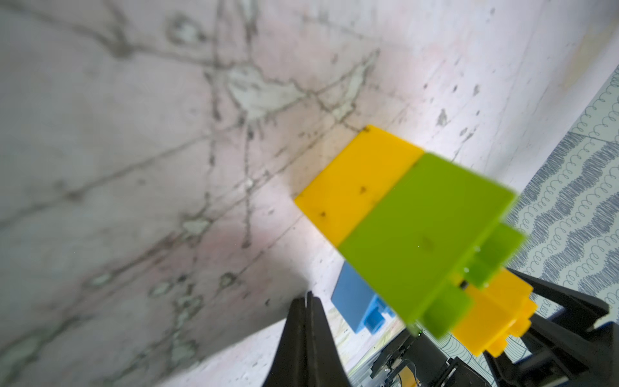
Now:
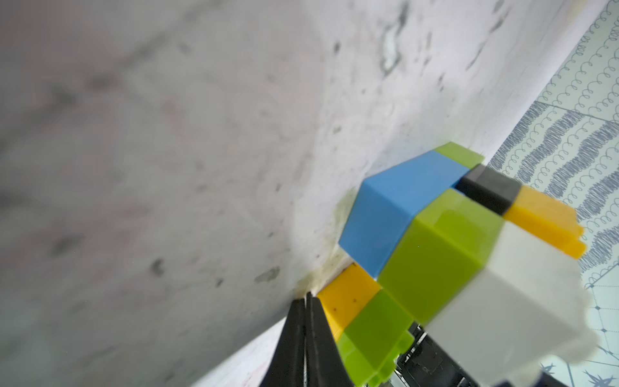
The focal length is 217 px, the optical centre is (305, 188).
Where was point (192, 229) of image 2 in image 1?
[283, 284]
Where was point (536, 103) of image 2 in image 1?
[570, 134]
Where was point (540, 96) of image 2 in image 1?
[574, 128]
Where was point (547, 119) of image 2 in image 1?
[584, 150]
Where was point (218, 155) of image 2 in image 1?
[298, 254]
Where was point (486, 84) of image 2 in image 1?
[476, 161]
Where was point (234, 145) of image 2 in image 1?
[304, 249]
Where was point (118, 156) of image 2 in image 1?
[269, 263]
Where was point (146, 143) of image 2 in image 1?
[277, 257]
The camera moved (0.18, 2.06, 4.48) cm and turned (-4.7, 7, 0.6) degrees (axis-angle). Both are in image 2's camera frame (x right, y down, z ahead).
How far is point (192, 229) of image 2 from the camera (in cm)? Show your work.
Same point in image 1: (283, 284)
Lens distortion: small
Without the rotation = (283, 284) rotated by (4.7, -7, -0.6) degrees = (258, 265)
Shift in x = 258 - 192 = 66 px
Pixels from centre = 258 - 305 = -47 px
Depth = (focal length · move right - pixels from centre · move ahead) / shift = (217 · 0.18 - (-47) · 4.48) / 66 = (39.06 - (-210.56)) / 66 = 249.62 / 66 = 3.8 cm
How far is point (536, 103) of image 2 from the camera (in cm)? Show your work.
Same point in image 1: (570, 134)
Lens distortion: small
Without the rotation = (570, 134) rotated by (4.7, -7, -0.6) degrees = (517, 120)
Shift in x = 517 - 536 = -19 px
Pixels from centre = 517 - 305 = 212 px
Depth = (focal length · move right - pixels from centre · move ahead) / shift = (217 · 0.18 - 212 · 4.48) / (-19) = (39.06 - 949.76) / (-19) = -910.7 / (-19) = 47.9 cm
